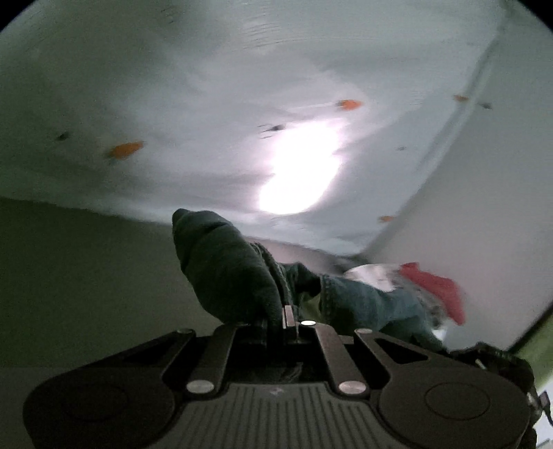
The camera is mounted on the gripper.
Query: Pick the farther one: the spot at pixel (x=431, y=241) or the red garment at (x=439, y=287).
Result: the spot at pixel (x=431, y=241)
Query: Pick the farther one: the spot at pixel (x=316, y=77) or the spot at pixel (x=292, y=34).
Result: the spot at pixel (x=316, y=77)
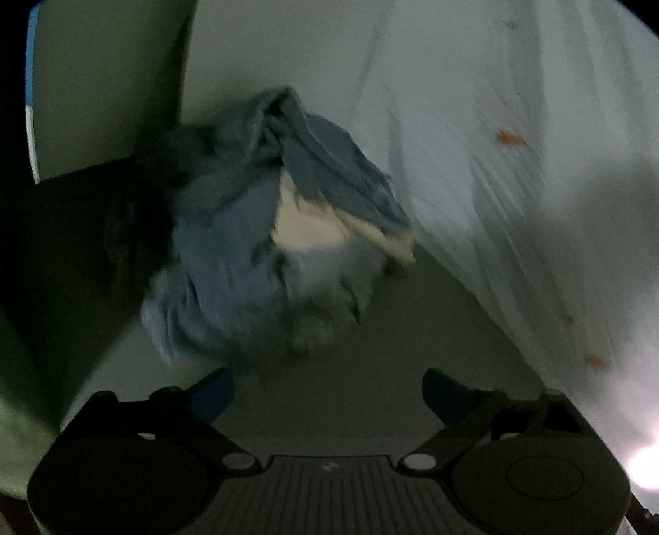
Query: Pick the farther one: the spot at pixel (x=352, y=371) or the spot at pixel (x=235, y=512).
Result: the spot at pixel (x=352, y=371)
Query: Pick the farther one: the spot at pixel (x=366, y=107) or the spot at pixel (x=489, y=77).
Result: the spot at pixel (x=366, y=107)
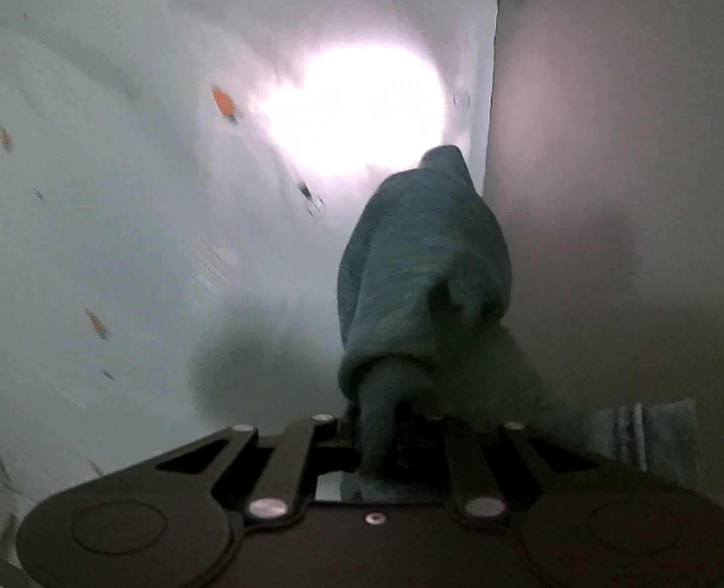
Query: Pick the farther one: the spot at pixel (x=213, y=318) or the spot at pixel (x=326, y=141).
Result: the spot at pixel (x=213, y=318)
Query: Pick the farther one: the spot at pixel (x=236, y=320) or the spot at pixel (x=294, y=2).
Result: the spot at pixel (x=236, y=320)
